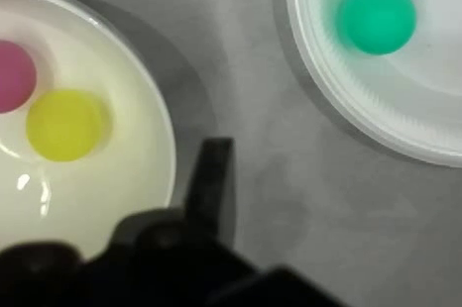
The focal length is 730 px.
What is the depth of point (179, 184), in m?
0.444
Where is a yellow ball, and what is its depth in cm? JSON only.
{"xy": [65, 113], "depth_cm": 39.0}
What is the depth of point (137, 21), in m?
0.415
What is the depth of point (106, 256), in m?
0.119
